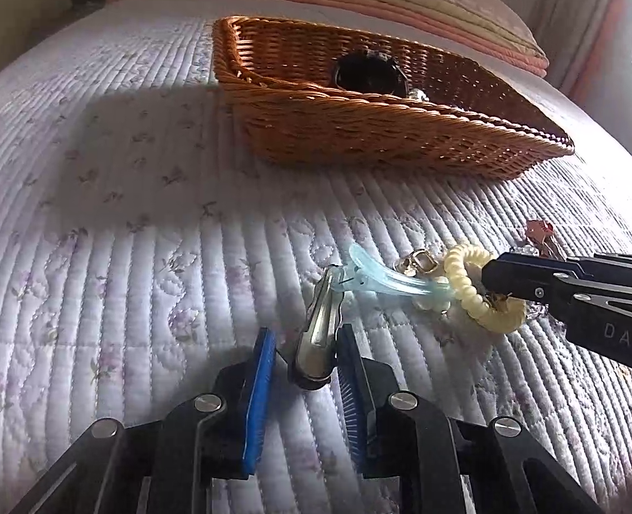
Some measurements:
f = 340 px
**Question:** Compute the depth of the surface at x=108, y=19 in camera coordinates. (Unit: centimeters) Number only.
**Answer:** 46.4

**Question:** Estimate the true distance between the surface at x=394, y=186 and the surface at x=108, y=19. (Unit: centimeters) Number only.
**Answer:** 67.1

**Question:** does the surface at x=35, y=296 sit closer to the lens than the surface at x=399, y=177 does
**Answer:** yep

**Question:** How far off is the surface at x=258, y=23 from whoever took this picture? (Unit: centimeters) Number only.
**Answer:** 24.7

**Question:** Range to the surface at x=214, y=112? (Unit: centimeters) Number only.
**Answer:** 23.6

